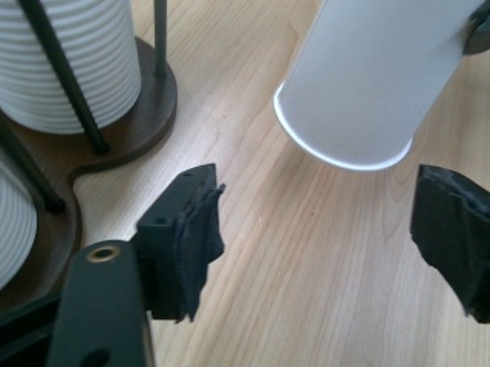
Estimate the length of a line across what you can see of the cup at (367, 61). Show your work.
Actual span: about 6.0 cm
Endpoints: (310, 30), (435, 97)
Apparent span = sqrt((435 - 310)^2 + (97 - 30)^2) = 142 px
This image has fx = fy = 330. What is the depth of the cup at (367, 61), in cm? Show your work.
Distance = focal length * actual span / apparent span = 330 * 6.0 / 142 = 13.9 cm
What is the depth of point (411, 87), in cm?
13.2
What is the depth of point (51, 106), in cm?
16.0
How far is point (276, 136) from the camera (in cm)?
22.9
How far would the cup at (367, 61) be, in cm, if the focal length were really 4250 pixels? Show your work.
Distance = focal length * actual span / apparent span = 4250 * 6.0 / 142 = 179.6 cm
